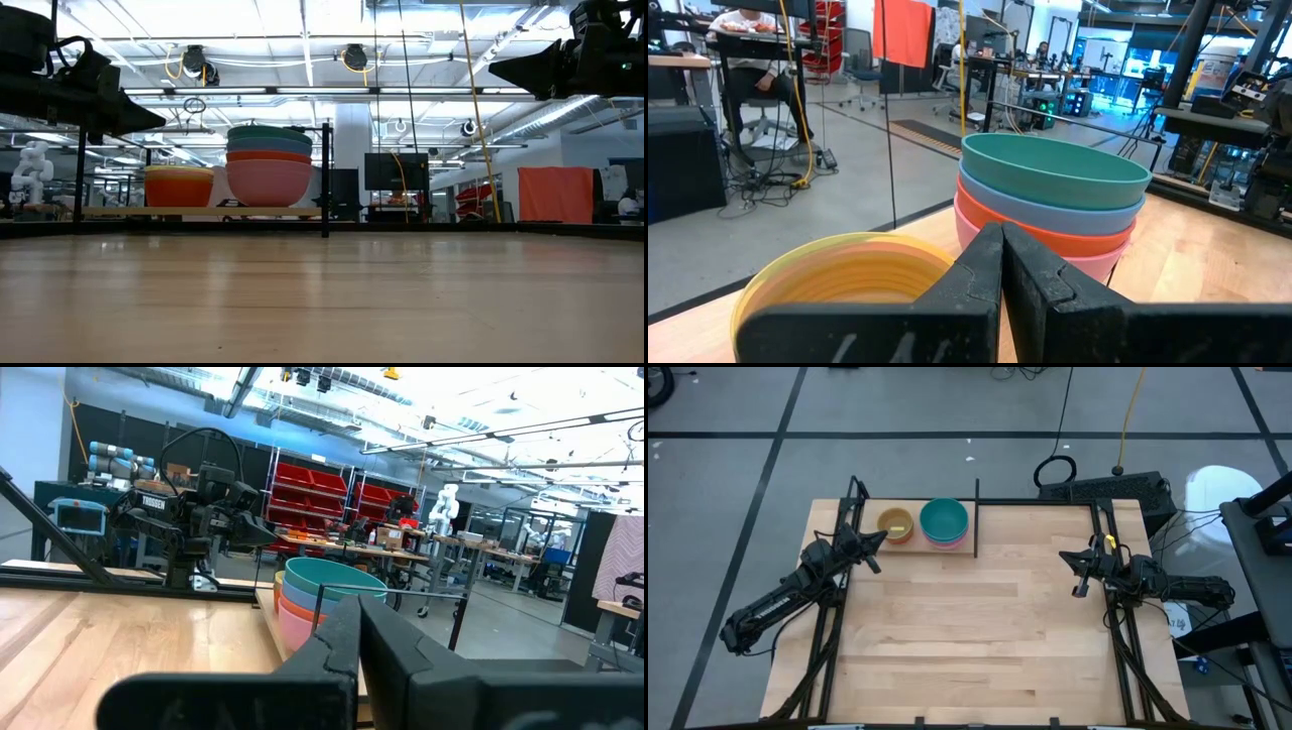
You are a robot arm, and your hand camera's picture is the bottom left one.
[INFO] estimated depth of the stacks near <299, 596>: 0.42 m
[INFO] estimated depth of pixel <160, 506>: 0.72 m
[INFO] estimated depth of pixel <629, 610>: 1.93 m
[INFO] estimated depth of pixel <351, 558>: 3.51 m
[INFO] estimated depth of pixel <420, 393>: 4.42 m
